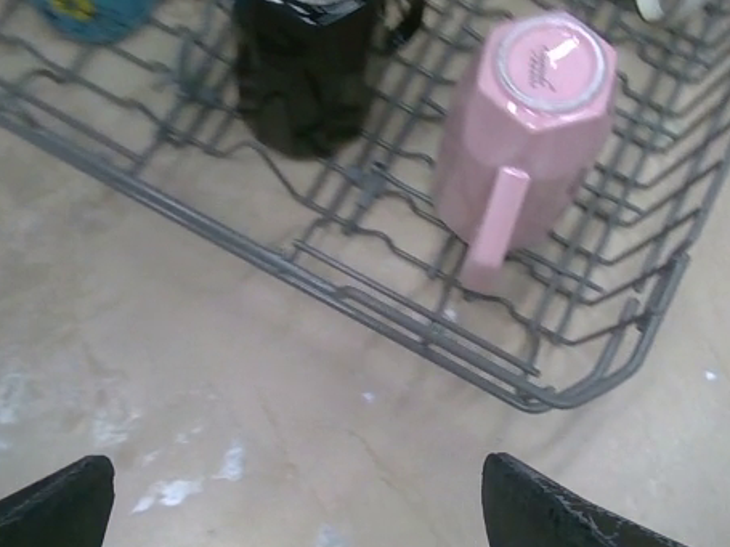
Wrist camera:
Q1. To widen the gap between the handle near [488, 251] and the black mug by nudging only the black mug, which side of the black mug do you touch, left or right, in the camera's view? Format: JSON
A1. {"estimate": "right"}

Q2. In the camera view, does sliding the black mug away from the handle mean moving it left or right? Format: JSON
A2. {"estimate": "left"}

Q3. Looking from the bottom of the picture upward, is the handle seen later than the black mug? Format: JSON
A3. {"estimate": "no"}

